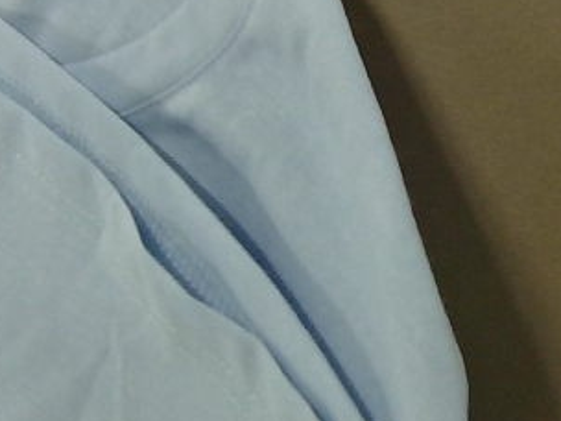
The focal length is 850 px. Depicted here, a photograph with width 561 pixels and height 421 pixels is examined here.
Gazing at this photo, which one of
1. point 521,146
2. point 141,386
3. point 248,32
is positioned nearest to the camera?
point 521,146

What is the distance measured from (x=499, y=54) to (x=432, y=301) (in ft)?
0.204

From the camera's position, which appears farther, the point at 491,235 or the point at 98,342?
the point at 98,342

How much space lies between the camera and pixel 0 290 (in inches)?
10.00

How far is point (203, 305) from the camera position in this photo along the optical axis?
0.225 meters

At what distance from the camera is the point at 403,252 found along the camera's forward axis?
0.587 ft

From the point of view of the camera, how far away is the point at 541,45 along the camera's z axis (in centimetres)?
19.0

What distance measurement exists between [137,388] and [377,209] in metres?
0.091

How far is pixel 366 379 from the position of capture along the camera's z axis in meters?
0.195

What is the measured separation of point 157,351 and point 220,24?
3.45 inches

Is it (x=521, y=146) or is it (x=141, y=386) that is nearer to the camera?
(x=521, y=146)

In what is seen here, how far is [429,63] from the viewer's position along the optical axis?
7.90 inches

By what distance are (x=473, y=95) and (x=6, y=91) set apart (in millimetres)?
131

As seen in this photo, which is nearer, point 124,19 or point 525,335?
point 525,335

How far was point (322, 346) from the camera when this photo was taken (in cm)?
20.6

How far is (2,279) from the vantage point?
253 mm

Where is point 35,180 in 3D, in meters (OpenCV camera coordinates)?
(-0.067, -0.009, 0.245)

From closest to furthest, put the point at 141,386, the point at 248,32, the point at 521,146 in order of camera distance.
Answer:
1. the point at 521,146
2. the point at 248,32
3. the point at 141,386

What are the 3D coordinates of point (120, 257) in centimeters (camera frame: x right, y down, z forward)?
(-4.2, 1.2, 23.7)

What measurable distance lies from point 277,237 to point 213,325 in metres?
0.029

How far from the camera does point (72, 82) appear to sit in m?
0.237

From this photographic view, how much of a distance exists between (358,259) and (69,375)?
0.098 meters

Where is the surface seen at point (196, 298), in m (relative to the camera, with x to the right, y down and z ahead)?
(-0.021, 0.022, 0.226)
